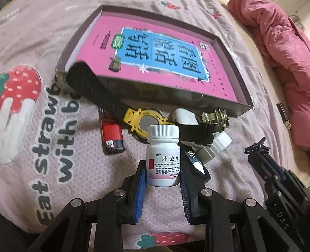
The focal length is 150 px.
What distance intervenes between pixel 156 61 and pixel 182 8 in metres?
0.354

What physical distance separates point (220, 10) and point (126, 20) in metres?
0.498

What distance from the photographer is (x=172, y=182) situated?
0.326ft

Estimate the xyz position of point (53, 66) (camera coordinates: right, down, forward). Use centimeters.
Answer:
(-15.3, -8.8, 16.4)

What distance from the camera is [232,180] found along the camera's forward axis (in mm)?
192

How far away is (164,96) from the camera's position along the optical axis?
0.603ft

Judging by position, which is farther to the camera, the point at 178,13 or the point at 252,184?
the point at 178,13

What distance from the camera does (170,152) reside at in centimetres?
10.2

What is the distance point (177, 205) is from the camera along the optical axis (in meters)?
0.155

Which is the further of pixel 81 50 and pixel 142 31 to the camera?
pixel 142 31

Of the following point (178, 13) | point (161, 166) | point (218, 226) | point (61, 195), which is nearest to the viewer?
point (218, 226)

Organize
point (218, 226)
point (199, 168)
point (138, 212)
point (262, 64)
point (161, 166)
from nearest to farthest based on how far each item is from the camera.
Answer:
1. point (218, 226)
2. point (138, 212)
3. point (161, 166)
4. point (199, 168)
5. point (262, 64)

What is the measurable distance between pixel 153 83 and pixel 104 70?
0.079 meters

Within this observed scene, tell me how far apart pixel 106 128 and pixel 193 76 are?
16.8 centimetres

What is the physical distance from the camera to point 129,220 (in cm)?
6.3

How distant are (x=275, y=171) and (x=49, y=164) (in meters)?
0.258

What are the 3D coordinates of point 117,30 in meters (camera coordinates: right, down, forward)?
(-0.076, -0.186, 0.232)

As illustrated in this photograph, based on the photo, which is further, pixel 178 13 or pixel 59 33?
pixel 178 13

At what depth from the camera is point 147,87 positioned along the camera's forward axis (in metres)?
0.165

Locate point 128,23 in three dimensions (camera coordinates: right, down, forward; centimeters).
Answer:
(-6.1, -21.7, 25.1)

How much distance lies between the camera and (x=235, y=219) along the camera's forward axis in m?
0.058

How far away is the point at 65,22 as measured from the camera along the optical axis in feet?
0.642

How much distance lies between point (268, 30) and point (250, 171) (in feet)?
2.651
